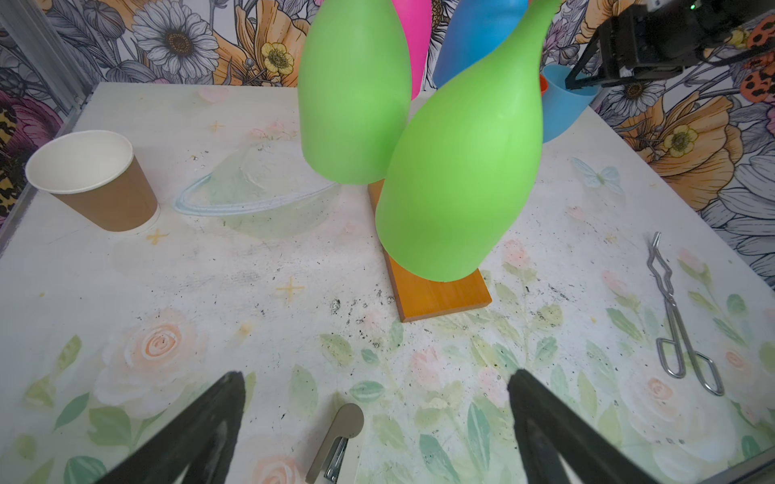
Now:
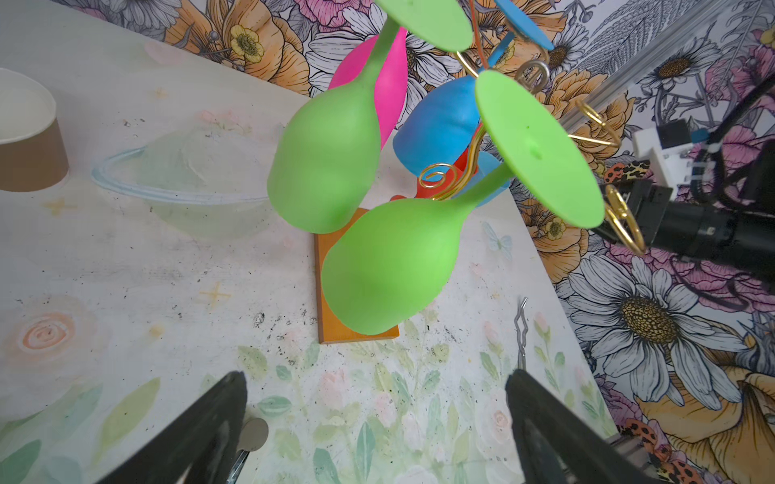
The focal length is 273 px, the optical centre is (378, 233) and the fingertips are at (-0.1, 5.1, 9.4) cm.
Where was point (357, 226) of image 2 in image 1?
[400, 144]
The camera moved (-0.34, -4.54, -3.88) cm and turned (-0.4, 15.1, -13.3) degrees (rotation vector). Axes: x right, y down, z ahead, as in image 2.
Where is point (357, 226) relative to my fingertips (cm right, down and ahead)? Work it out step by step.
In image 1: (400, 144)
Lens distortion: small
Without the rotation = (400, 144) rotated by (0.4, -15.1, 13.3) degrees = (349, 141)
Parallax in y = 141 - 226 = -85 px
Pixels from centre = 141 - 233 = -92 px
Depth = (focal length * move down - pixels from centre * move ahead) / parallax = (273 * (-4.54) - (-92) * (-3.88)) / (-85) = (-1239.42 - 356.96) / (-85) = -1596.38 / (-85) = 18.8 cm
Right of the camera = (x - centre x) * depth / focal length = (357 - 378) * 18.8 / 273 = -1.4 cm
Down from the camera = (y - centre y) * depth / focal length = (226 - 233) * 18.8 / 273 = -0.5 cm
From the fingertips = (right, down, depth) - fingertips = (-1.4, -0.5, 18.8) - (-0.1, 5.1, 9.4) = (-1.3, -5.6, 9.4) cm
Would the fingertips close on that exact spot? no
